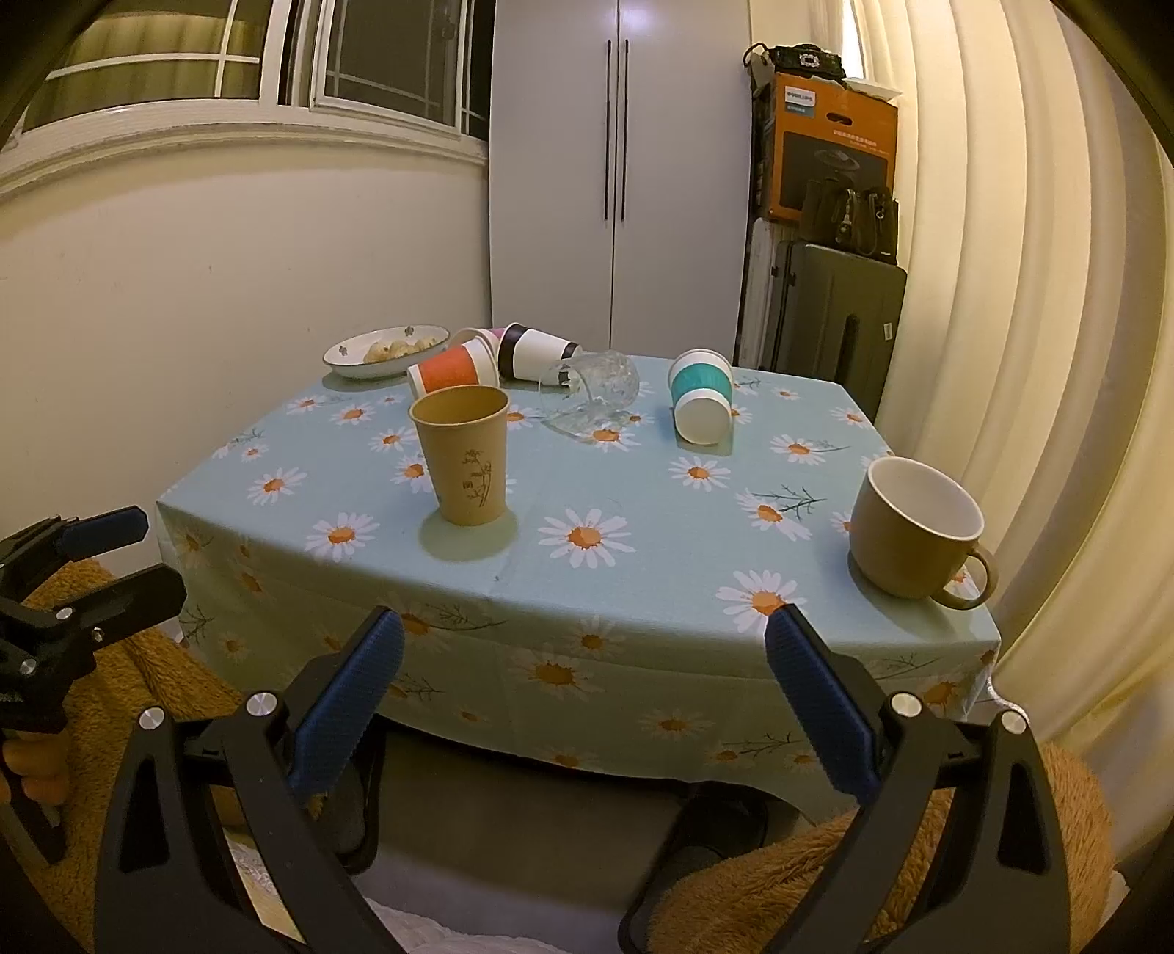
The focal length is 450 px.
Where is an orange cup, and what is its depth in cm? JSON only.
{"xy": [467, 362], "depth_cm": 48.3}
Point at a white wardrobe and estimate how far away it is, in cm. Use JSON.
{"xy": [621, 107], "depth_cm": 124.2}
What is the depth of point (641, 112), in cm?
124.3
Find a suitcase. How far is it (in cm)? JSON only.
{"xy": [833, 312], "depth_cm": 107.0}
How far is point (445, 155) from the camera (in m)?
1.195
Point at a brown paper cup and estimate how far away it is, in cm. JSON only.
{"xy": [454, 465], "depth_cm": 29.6}
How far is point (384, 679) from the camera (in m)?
0.089
